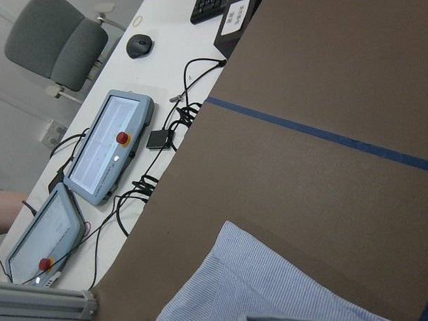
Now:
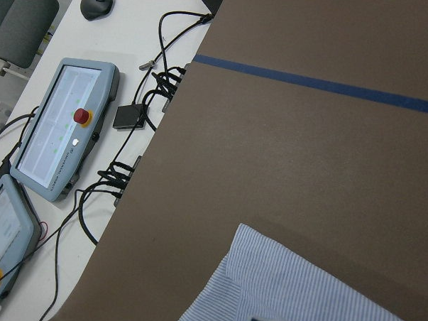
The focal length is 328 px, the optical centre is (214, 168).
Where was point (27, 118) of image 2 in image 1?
[78, 137]
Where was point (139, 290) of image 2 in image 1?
[156, 268]
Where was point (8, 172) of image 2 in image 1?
[61, 180]
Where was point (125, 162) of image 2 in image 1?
[154, 176]
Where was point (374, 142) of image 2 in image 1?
[318, 167]
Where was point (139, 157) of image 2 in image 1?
[164, 172]
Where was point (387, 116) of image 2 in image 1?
[328, 149]
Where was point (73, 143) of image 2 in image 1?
[114, 159]
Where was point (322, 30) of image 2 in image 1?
[294, 84]
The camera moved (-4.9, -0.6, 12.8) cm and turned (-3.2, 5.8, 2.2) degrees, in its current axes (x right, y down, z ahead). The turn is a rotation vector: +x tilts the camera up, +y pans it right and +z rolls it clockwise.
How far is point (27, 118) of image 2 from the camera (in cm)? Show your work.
In image 1: (78, 137)
Lens distortion: small
Corrected for the turn = (78, 137) rotated by (3.2, -5.8, -2.2) degrees = (35, 123)
Shift in x = 35 - 27 = 8 px, too small to triangulate
Depth by eye ≈ 84.3 cm
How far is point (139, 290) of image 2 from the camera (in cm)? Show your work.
In image 1: (156, 268)
Lens distortion: small
Corrected for the turn = (156, 268) rotated by (3.2, -5.8, -2.2) degrees = (126, 253)
Shift in y = 253 - 290 = -37 px
Pixels from centre = 253 - 168 = 85 px
Depth = (focal length × move down - pixels from centre × move ahead) / shift = (328 × (-0.6) - 85 × 12.8) / (-37) = (-196.8 - 1088) / (-37) = -1284.8 / (-37) = 34.7 cm
